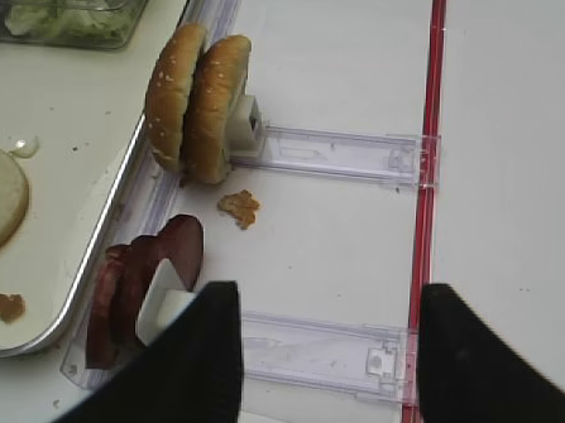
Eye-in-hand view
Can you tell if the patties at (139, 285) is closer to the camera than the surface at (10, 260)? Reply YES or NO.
YES
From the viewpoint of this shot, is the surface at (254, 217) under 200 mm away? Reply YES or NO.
NO
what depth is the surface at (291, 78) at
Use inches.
Estimated at 17.2 in.
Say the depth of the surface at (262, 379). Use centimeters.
33.4 cm, roughly.
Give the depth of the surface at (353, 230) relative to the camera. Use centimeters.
Roughly 37.3 cm from the viewpoint.
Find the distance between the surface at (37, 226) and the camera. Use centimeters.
It's roughly 39.2 cm from the lens.
